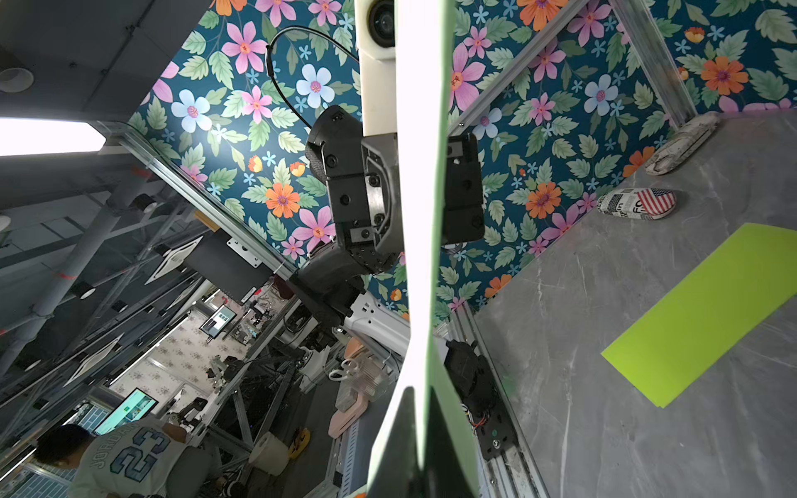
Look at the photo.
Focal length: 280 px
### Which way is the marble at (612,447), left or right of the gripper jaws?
The marble at (612,447) is positioned to the gripper's right.

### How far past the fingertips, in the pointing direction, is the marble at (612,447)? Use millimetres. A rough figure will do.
The approach depth from the fingertips to the marble at (612,447) is about 165 mm.

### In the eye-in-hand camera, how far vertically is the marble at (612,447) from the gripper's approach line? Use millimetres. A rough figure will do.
In gripper coordinates, the vertical delta from the gripper's pointing axis to the marble at (612,447) is 317 mm down.

